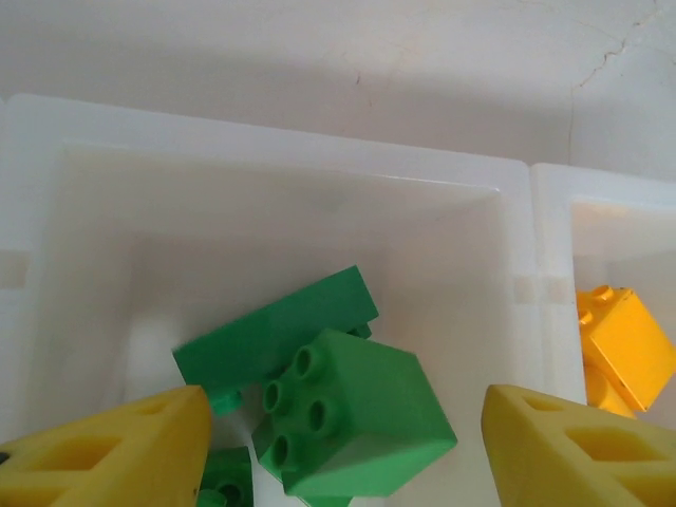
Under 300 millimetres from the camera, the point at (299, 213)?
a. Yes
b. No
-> a. Yes
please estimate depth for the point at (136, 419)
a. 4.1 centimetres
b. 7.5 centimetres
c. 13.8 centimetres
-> b. 7.5 centimetres
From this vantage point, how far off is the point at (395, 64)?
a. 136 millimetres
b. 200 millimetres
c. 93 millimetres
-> b. 200 millimetres
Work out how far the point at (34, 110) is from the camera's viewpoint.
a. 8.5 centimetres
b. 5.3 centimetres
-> a. 8.5 centimetres
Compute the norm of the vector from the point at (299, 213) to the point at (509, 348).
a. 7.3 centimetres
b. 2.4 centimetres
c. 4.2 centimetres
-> a. 7.3 centimetres
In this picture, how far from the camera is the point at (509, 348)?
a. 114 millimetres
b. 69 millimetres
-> a. 114 millimetres
